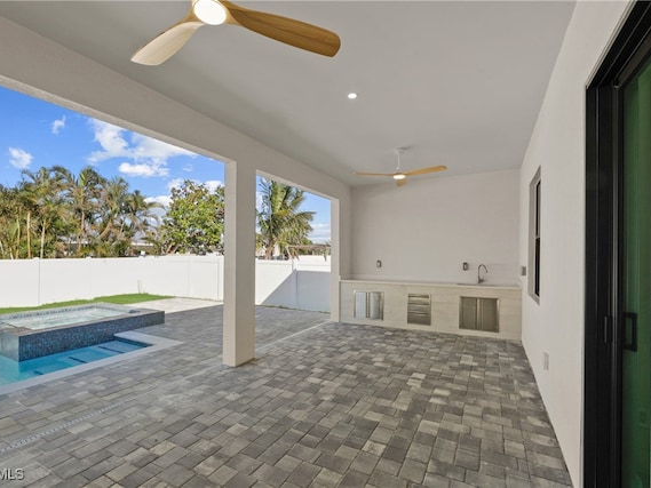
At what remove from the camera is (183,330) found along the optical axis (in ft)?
18.4

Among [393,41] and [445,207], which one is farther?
[445,207]

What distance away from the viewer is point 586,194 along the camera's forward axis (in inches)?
67.3

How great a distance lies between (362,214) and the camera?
697 centimetres

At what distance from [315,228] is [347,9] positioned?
407 inches

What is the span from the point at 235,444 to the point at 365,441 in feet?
3.06

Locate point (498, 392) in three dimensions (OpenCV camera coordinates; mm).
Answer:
(1674, 1449, 3205)

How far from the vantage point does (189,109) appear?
3.21 m

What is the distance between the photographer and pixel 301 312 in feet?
24.6

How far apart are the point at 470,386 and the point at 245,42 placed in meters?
3.67

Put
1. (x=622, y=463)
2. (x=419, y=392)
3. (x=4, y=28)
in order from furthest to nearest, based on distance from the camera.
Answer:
(x=419, y=392) > (x=4, y=28) > (x=622, y=463)

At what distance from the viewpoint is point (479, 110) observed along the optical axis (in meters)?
3.34

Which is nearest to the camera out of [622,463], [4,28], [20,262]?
[622,463]

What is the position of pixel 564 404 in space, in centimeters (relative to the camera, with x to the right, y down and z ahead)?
(153, 103, 213)

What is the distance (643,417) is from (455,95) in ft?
8.72

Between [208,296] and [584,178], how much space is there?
31.5ft

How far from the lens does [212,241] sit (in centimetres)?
1271

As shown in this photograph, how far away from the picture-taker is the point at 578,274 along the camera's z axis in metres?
1.84

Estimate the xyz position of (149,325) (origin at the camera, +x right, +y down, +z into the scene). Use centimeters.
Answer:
(-340, 157, 602)

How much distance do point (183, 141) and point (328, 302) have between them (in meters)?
5.58

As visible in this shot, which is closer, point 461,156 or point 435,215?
point 461,156

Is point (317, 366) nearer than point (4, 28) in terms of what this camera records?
No

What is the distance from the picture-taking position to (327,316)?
714 cm
